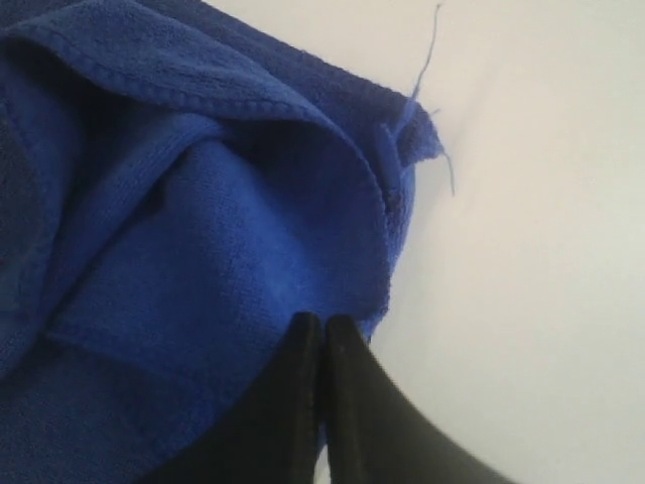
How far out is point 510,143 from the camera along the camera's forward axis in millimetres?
184

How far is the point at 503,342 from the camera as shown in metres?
0.166

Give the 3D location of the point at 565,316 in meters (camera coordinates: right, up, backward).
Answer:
(0.082, -0.032, -0.168)

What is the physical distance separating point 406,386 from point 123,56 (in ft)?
0.446

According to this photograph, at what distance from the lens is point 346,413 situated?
7.6 centimetres

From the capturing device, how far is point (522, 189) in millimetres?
179

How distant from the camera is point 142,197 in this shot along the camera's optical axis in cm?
15.8

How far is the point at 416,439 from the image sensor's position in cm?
6.9

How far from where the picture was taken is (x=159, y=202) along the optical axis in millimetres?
159

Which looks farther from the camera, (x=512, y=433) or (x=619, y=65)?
(x=619, y=65)

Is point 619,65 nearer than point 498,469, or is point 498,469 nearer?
point 498,469

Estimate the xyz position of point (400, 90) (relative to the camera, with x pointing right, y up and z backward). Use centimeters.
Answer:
(3.0, 5.0, -18.9)

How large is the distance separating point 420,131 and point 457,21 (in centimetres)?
5.8

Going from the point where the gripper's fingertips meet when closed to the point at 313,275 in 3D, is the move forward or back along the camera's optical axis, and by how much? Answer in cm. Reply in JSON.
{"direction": "forward", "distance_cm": 4.4}

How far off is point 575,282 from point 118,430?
0.156 meters

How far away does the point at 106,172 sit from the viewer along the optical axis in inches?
6.31

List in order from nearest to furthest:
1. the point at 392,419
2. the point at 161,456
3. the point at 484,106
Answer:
the point at 392,419 → the point at 161,456 → the point at 484,106

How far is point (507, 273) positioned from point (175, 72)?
0.127 m

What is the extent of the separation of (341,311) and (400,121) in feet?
0.227

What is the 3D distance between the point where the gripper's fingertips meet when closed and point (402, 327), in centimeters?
5.5

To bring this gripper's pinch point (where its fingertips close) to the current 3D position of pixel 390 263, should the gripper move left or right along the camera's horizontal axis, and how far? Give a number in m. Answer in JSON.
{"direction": "right", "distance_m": 0.024}

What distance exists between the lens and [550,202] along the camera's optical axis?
17.8 centimetres

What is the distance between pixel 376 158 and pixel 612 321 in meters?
0.096

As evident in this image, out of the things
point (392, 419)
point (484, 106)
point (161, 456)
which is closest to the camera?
point (392, 419)

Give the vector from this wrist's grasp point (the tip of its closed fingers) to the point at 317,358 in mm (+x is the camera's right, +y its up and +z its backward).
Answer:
(0, 5, 25)

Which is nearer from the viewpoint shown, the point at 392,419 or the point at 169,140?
the point at 392,419

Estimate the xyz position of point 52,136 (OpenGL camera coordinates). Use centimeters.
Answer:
(-8.7, 2.7, -16.3)
